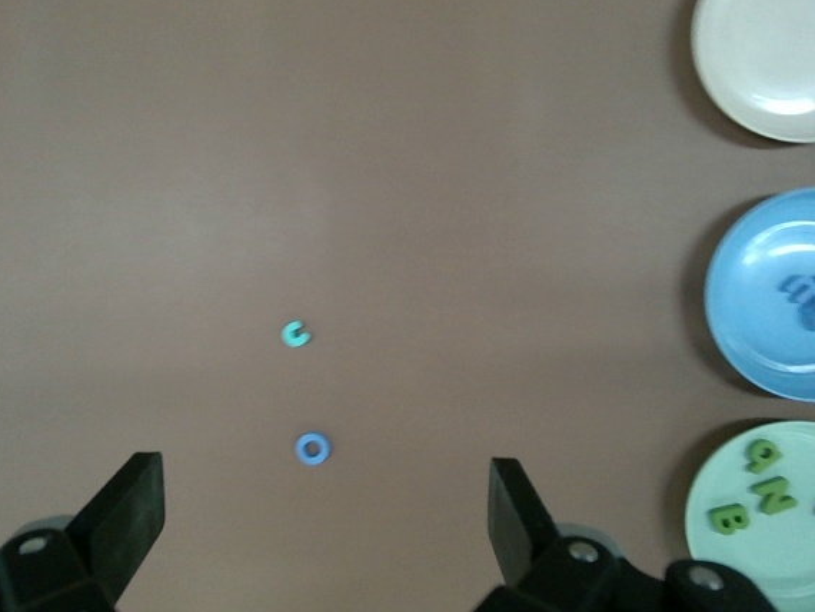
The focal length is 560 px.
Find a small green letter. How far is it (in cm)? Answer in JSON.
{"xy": [731, 518], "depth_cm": 52.8}
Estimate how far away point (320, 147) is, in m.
0.558
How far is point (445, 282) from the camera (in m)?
0.554
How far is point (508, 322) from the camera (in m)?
0.550
